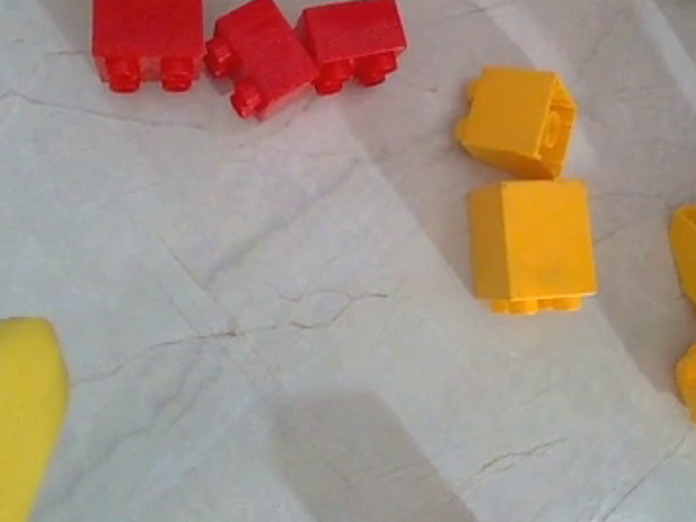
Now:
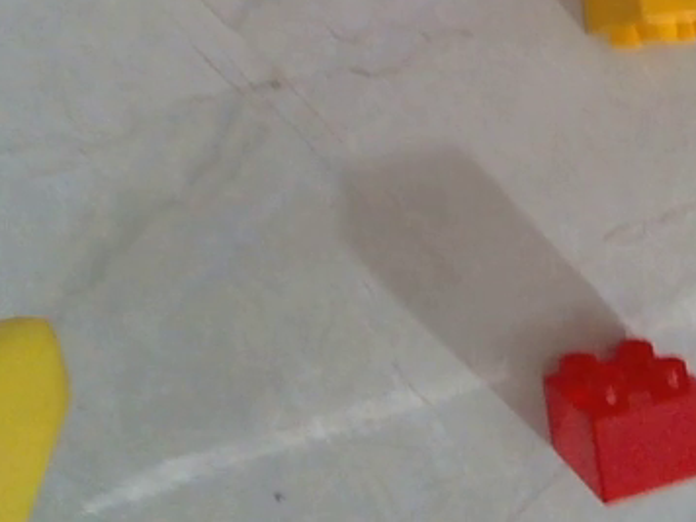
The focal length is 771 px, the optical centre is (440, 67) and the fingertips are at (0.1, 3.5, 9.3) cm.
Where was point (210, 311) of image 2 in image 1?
out of view
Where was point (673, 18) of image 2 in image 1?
[535, 299]
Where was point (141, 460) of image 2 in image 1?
out of view
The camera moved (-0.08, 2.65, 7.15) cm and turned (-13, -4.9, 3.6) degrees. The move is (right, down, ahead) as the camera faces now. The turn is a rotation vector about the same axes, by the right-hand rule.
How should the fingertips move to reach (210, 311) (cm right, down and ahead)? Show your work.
Match in image 1: out of view, so can't triangulate
Depth by eye ≈ 18.2 cm
Right of the camera = (x - centre x) · depth / focal length = (210 - 440) · 18.2 / 771 = -5.4 cm
Down from the camera = (y - centre y) · depth / focal length = (311 - 67) · 18.2 / 771 = 5.8 cm
From the fingertips = (right, down, depth) - fingertips = (-5.4, 5.8, 18.2) - (0.1, 3.5, 9.3) = (-5.5, 2.3, 8.9) cm
If I closed now, would that point be between the fingertips? no
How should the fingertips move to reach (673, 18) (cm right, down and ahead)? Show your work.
Match in image 1: (535, 299)
Lens distortion: small
With the camera's turn undone = (535, 299) rotated by (13, 4.9, -3.6) degrees = (607, 111)
Disparity in y = 111 - 18 = 93 px
Pixels from centre = 111 - 67 = 44 px
Depth = (focal length · move down - pixels from centre · move ahead) / disparity = (771 · 2.65 - 44 · 7.15) / 93 = (2043.15 - 314.6) / 93 = 1728.55 / 93 = 18.6 cm
Right of the camera = (x - centre x) · depth / focal length = (673 - 440) · 18.6 / 771 = 5.6 cm
Down from the camera = (y - centre y) · depth / focal length = (18 - 67) · 18.6 / 771 = -1.2 cm
From the fingertips = (right, down, depth) - fingertips = (5.6, -1.2, 18.6) - (0.1, 3.5, 9.3) = (5.5, -4.7, 9.3) cm
If I closed now, would that point be between the fingertips? no
